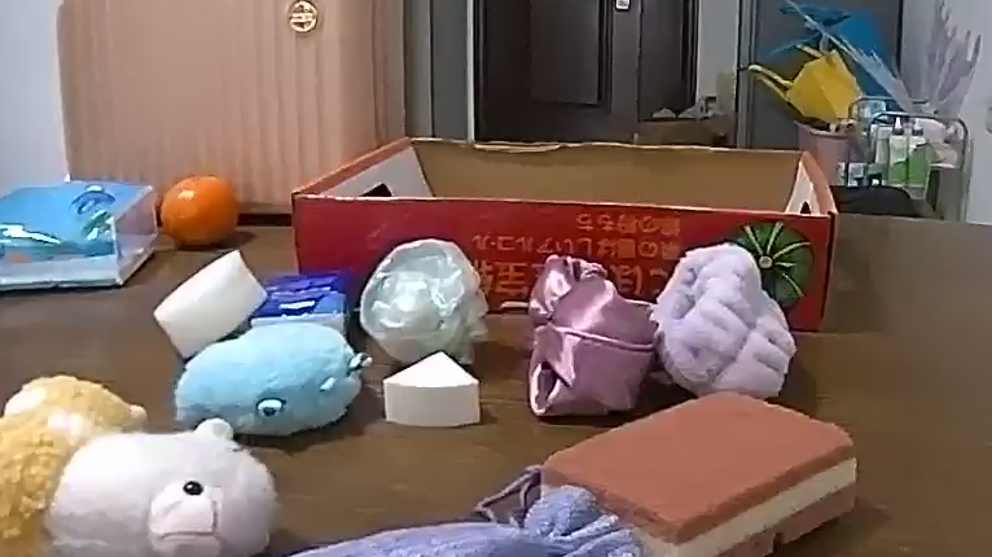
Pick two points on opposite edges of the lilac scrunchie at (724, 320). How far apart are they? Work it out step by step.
True size: about 6.3 cm
Edge pixels: (657, 336), (784, 315)
Size in the image = sqrt((784 - 657)^2 + (336 - 315)^2) = 129 px
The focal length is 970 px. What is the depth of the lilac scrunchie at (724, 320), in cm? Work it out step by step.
Depth = focal length * true size / size in the image = 970 * 6.3 / 129 = 47.4 cm
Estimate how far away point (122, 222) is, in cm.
62.4
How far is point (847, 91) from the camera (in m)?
2.731
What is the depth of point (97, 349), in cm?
51.3
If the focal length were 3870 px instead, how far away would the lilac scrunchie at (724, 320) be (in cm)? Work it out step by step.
Depth = focal length * true size / size in the image = 3870 * 6.3 / 129 = 189.0 cm
